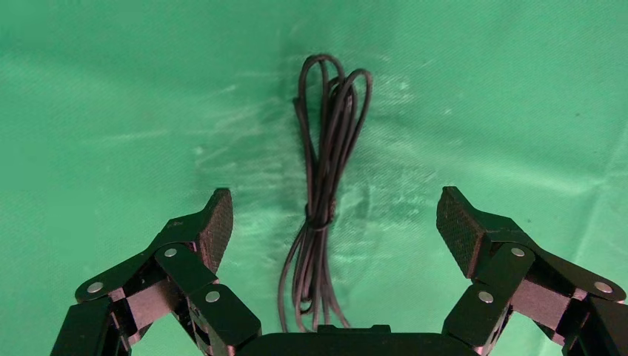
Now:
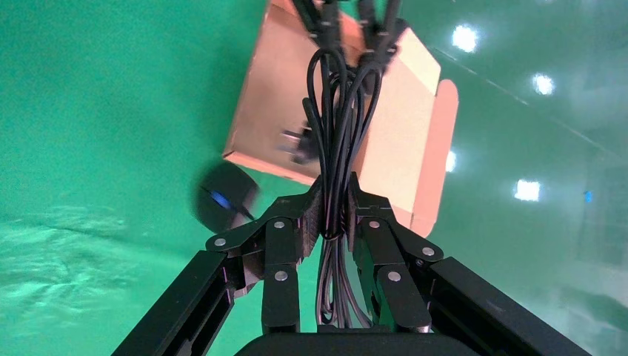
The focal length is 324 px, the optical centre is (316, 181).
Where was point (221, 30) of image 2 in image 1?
out of view
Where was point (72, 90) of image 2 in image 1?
out of view
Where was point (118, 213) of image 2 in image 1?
[396, 67]
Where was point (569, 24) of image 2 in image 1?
out of view
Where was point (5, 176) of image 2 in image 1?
out of view
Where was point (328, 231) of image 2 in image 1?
on the gripper
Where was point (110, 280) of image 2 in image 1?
[390, 205]
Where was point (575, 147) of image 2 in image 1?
out of view
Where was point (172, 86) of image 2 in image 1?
out of view
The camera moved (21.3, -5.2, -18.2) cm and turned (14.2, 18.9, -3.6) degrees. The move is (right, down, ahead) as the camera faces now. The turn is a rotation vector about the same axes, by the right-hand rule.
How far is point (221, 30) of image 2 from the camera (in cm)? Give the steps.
Match in image 1: out of view, so can't triangulate
Depth ≈ 42.1 cm
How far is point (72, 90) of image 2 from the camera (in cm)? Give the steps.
Match in image 1: out of view, so can't triangulate
Depth ≈ 35.0 cm
